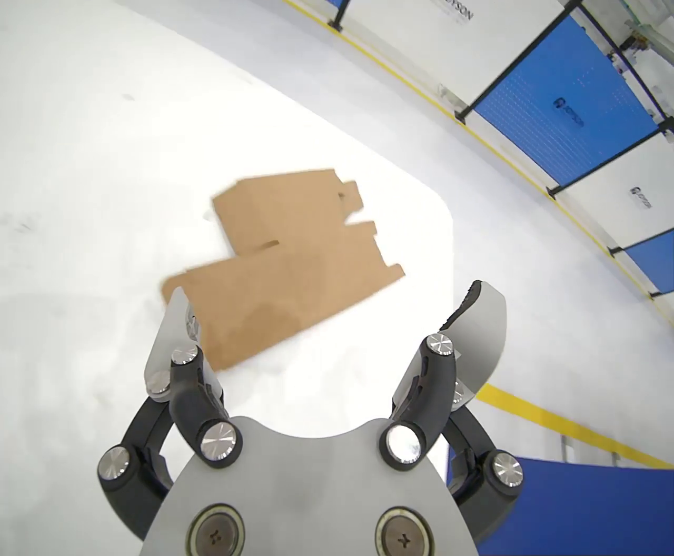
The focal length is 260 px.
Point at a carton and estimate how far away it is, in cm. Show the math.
Pixel: (285, 262)
Endpoints: (229, 187), (307, 328)
Apparent size = sqrt((307 - 229)**2 + (328 - 187)**2) = 161 px
Physical size ~ 15.4 cm
Distance from the camera = focal length * physical size / apparent size = 260 * 15.4 / 161 = 24.9 cm
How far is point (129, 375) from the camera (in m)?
0.169
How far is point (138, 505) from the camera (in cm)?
6.2
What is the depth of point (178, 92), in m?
0.276
